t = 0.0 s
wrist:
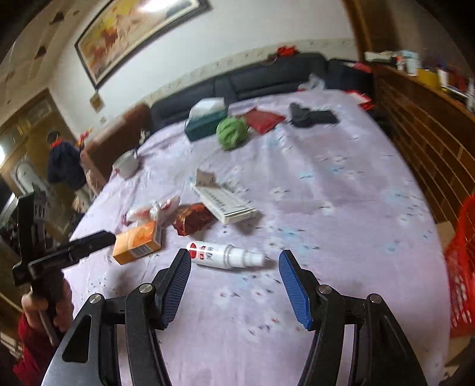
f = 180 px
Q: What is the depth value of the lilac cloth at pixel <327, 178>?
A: 260 millimeters.
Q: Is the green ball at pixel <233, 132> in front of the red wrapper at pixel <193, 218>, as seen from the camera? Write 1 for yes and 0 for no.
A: 0
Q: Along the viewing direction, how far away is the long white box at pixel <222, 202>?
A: 256 millimeters.
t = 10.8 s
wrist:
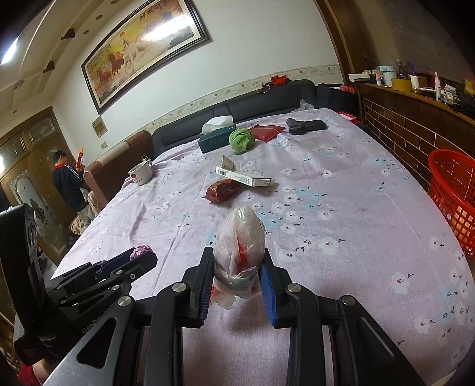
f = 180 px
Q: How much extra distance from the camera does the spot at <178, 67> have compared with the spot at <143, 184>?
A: 958 millimeters.
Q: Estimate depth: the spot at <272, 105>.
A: 1455 millimeters.
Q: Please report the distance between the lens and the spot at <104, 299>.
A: 81 millimeters.
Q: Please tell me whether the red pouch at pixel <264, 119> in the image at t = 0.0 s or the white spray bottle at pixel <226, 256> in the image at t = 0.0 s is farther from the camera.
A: The red pouch.
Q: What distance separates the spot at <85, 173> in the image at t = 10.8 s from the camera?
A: 1291 millimeters.
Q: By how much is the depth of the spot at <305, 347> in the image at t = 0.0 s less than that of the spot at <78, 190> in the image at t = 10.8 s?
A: 1330 millimeters.
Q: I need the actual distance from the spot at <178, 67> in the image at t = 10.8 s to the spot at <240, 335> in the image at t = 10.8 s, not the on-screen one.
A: 2177 millimeters.
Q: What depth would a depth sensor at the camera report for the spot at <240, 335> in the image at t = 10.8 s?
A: 131 millimeters.
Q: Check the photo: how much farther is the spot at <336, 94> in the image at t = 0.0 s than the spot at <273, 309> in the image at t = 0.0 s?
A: 344 millimeters.
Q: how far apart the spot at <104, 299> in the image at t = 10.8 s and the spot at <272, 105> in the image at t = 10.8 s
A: 1661 millimeters.
